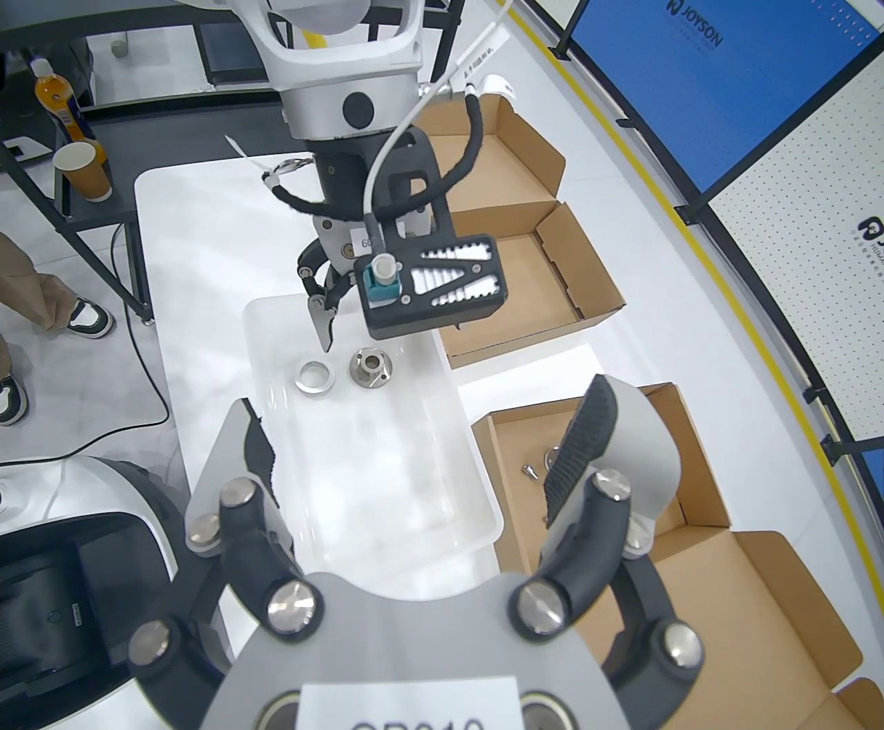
Would you mind estimating how wide the hub is?
Options: 11 centimetres | 5 centimetres | 3 centimetres
-> 5 centimetres
The paper cup and the hub: which one is nearer to the camera?
Options: the paper cup | the hub
-> the hub
